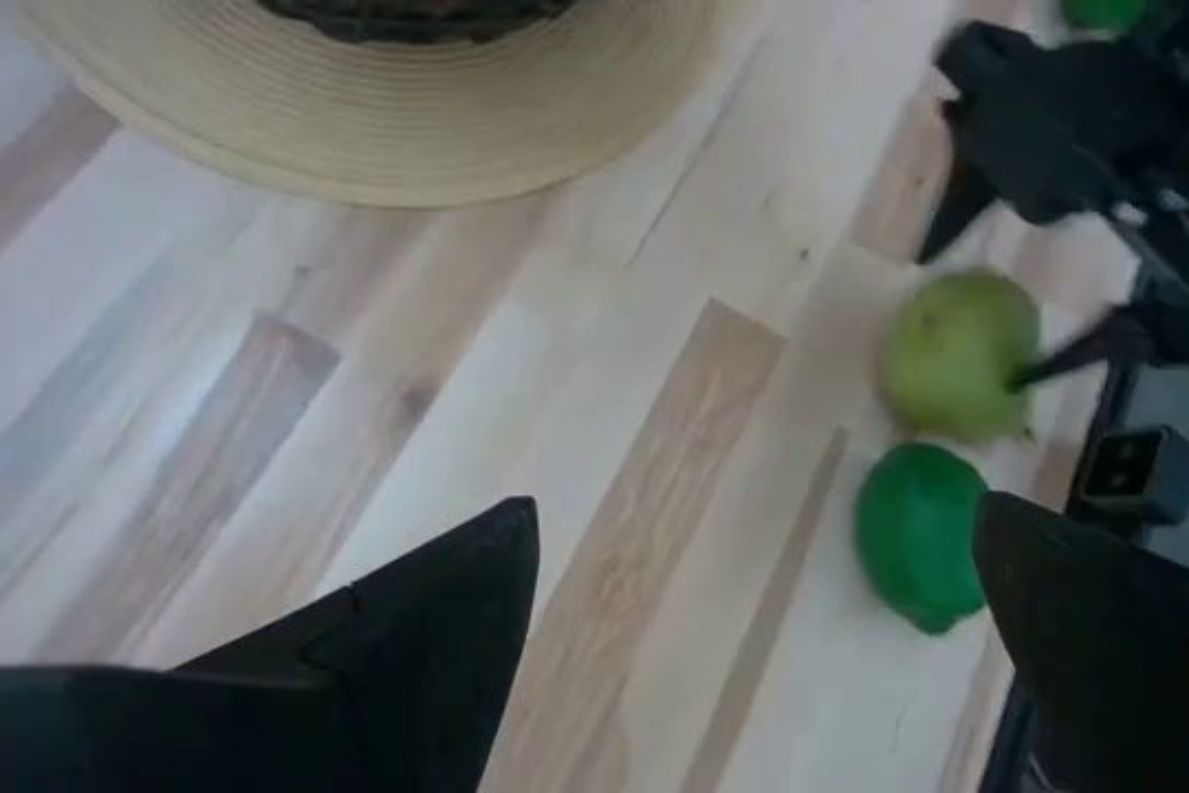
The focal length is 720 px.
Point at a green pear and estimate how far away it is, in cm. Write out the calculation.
Location: (965, 329)
Opposite edges: (948, 435), (970, 271)
Apparent size = sqrt((970 - 948)^2 + (435 - 271)^2) = 165 px
Real size ≈ 8.0 cm
Distance = focal length * real size / apparent size = 720 * 8.0 / 165 = 34.9 cm
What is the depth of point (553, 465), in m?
0.328
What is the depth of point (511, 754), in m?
0.299
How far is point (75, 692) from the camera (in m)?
0.037
